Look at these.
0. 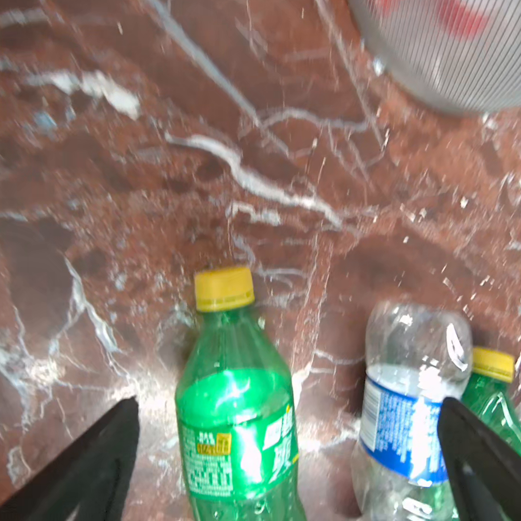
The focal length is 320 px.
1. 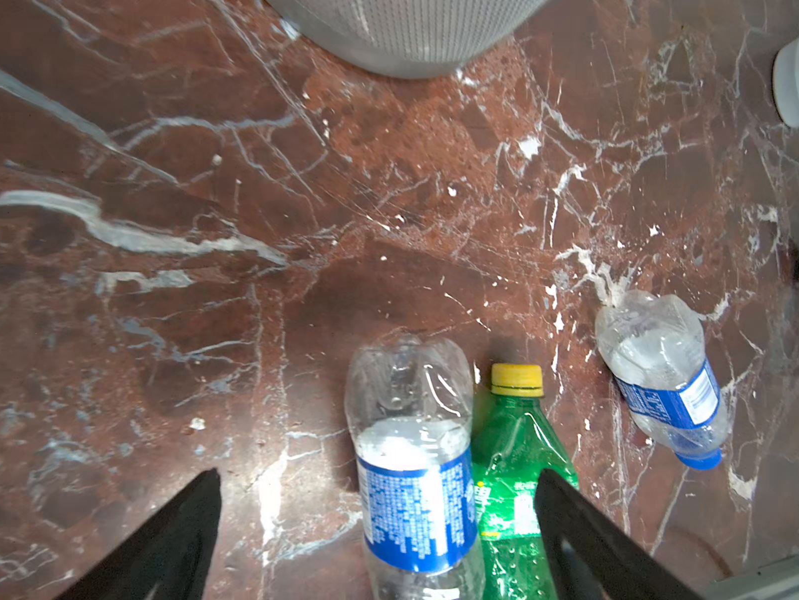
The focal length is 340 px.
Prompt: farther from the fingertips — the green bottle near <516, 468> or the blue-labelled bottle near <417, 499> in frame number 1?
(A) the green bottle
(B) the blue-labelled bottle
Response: A

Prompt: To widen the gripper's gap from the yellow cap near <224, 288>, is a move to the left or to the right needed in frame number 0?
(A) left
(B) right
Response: B

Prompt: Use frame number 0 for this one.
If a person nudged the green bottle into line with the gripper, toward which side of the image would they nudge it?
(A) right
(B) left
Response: A

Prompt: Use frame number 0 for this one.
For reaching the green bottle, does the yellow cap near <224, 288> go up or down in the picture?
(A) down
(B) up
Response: A

